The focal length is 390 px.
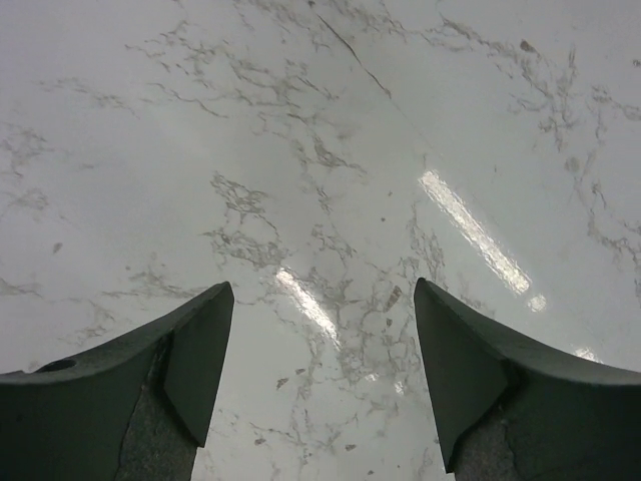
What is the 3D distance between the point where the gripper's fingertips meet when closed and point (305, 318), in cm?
20.7

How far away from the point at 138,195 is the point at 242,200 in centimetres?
8.8

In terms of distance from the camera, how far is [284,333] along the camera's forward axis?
0.35 meters

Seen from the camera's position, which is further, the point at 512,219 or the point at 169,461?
the point at 512,219

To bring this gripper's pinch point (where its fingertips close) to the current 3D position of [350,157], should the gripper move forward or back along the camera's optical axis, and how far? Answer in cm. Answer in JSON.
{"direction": "forward", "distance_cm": 18.2}

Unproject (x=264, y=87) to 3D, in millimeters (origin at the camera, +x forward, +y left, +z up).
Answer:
(322, 50, 127)

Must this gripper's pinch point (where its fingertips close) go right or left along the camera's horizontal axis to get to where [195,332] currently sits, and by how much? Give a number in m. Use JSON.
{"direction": "left", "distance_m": 0.034}

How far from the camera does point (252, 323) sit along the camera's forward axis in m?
0.35

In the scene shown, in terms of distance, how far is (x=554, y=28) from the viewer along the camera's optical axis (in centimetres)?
32.1

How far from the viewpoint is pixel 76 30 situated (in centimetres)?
31.2

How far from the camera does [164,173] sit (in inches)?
12.96

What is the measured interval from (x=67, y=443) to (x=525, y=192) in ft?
1.18

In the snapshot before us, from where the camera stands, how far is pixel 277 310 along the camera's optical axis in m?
0.35

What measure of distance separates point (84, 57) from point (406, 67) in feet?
0.86

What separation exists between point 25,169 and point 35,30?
11.1 cm

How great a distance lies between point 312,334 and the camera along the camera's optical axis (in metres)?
0.35

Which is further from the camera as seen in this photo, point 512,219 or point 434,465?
point 434,465

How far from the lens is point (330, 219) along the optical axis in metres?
0.34

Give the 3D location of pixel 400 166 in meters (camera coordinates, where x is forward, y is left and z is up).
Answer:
(0.334, -0.063, 0.064)

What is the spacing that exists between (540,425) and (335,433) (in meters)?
0.34

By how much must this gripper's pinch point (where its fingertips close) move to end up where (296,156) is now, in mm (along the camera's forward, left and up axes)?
(181, 23, 90)

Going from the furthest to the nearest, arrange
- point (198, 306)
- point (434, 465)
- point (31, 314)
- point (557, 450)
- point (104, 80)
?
point (434, 465) → point (31, 314) → point (104, 80) → point (198, 306) → point (557, 450)

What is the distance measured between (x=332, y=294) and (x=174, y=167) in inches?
6.76

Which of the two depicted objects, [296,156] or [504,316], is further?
[504,316]

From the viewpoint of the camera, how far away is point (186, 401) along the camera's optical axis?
0.331 ft

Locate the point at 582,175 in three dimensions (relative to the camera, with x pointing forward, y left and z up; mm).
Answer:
(339, -223, 58)

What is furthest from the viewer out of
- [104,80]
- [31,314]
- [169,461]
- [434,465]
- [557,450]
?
[434,465]
